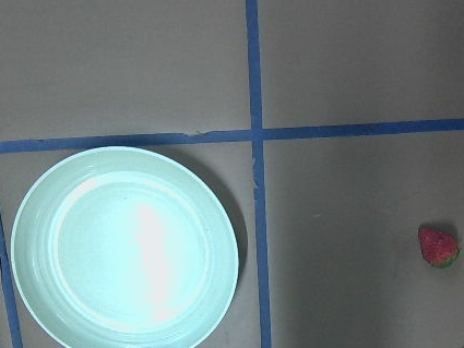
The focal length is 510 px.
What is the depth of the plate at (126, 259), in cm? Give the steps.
Actual size: about 19.7 cm
Edge pixels: (12, 257), (237, 252)
Size in pixels = sqrt((237 - 12)^2 + (257 - 252)^2) = 225 px
Distance from the camera = focal length * actual size / size in pixels = 510 * 19.7 / 225 = 44.7 cm
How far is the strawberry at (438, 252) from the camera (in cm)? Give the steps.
Actual size: about 3.1 cm
Edge pixels: (438, 230), (438, 266)
Size in pixels = 266 - 230 = 36 px
Distance from the camera = focal length * actual size / size in pixels = 510 * 3.1 / 36 = 43.9 cm
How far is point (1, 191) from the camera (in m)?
0.455
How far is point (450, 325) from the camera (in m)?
0.480
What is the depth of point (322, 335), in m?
0.483
